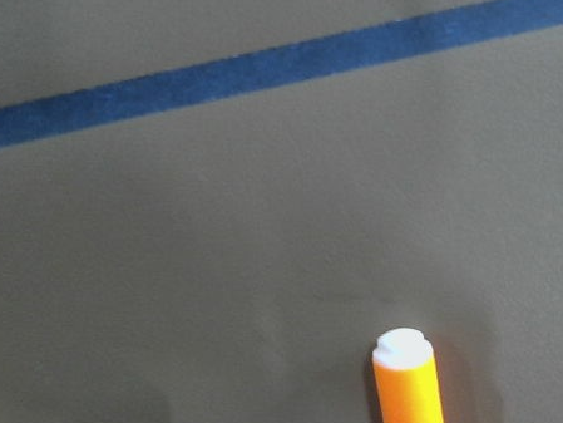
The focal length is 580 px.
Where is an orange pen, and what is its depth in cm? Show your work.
Location: (403, 359)
Edge pixels: (380, 407), (439, 397)
Apparent size = √((439 - 380)² + (407 - 397)²) = 60 px
Physical size ≈ 1.6 cm
Depth = focal length × physical size / apparent size = 580 × 1.6 / 60 = 15.5 cm
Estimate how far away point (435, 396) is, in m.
0.15
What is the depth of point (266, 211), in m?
0.16
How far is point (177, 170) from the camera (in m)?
0.15
